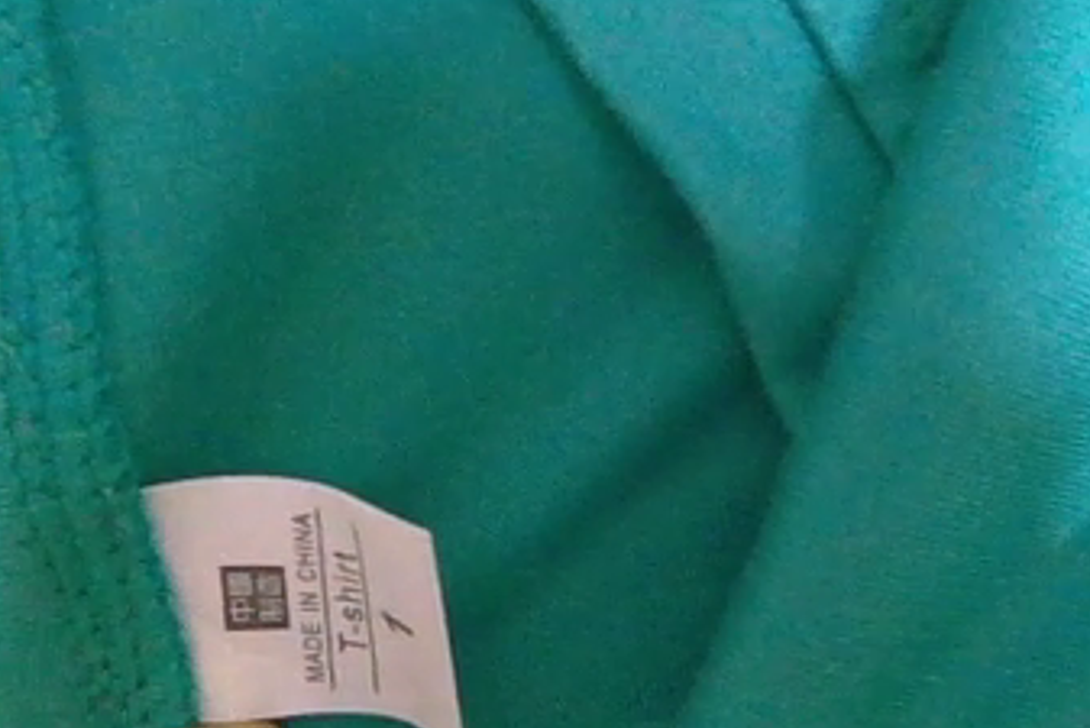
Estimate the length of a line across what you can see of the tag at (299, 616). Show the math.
Real size ≈ 1.8 cm
Endpoints: (185, 634), (440, 594)
Size in pixels = √((440 − 185)² + (634 − 594)²) = 258 px
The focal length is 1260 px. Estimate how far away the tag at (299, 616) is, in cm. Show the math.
Depth = focal length × real size / size in pixels = 1260 × 1.8 / 258 = 8.8 cm
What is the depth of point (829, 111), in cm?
8.4
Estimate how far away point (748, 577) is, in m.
0.088
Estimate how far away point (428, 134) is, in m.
0.084
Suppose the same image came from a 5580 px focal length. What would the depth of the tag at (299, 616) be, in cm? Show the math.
Depth = focal length × real size / size in pixels = 5580 × 1.8 / 258 = 38.9 cm
